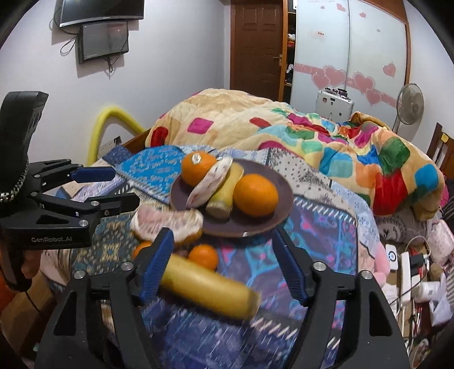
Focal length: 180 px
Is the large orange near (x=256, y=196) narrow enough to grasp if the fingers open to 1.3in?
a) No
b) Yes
a) No
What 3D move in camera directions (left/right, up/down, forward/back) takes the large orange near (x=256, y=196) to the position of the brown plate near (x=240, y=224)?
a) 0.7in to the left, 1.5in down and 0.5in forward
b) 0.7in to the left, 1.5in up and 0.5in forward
a) 0.7in to the left, 1.5in down and 0.5in forward
